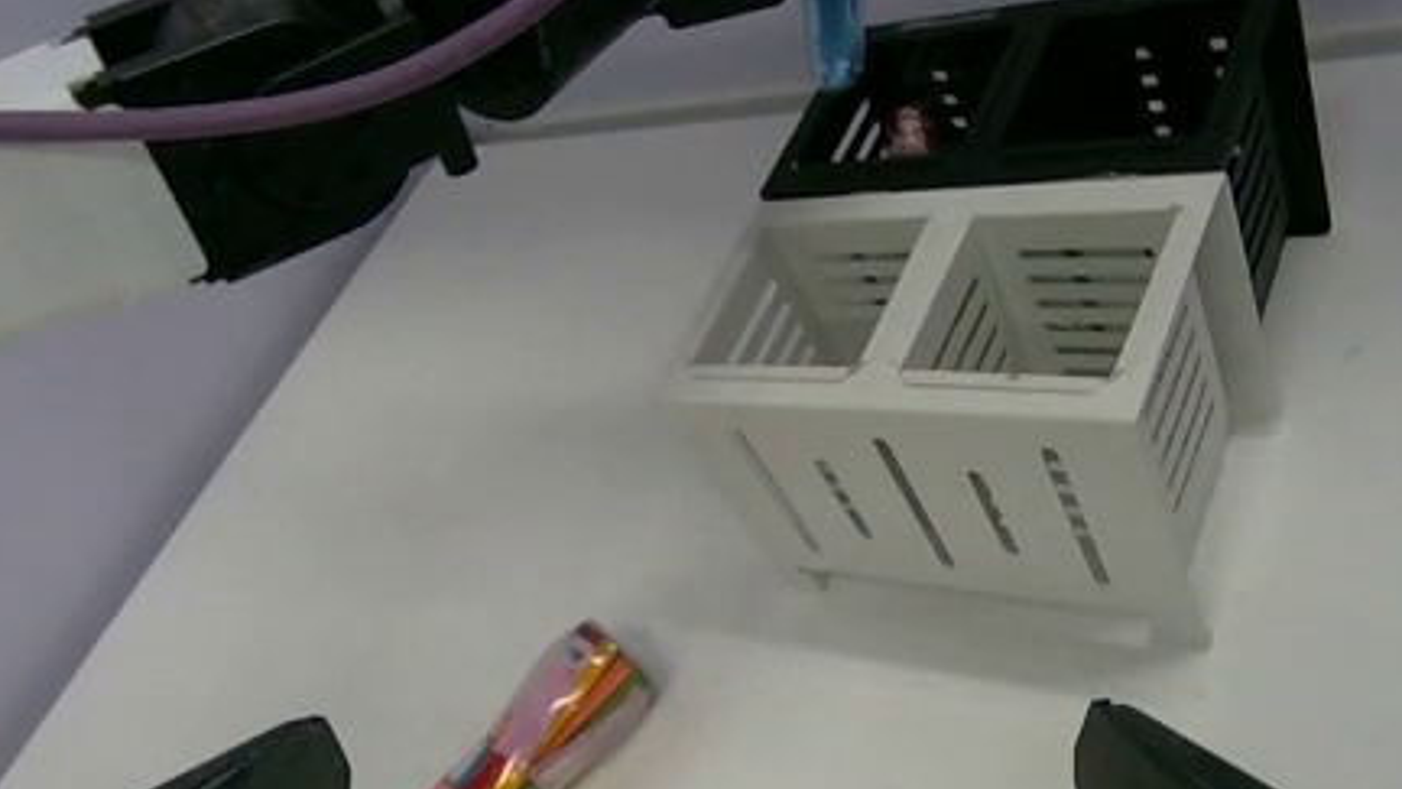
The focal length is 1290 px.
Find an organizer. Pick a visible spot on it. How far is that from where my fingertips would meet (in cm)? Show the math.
Where the fingertips would meet: at (707, 740), depth ≈ 14.9 cm
Organizer: at (988, 388), depth ≈ 40.3 cm
Forward = object depth − fingertip depth = 40.3 − 14.9 = 25.4 cm
Right of the fingertips ≈ 7.9 cm
Down from the fingertips ≈ -7.8 cm
Straight-line distance = √(forward² + right² + down²) = √(25.4² + 7.9² + (-7.8)²) = 27.7 cm
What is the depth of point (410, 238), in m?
0.917
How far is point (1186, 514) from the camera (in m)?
0.468
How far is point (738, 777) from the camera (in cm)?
52.8
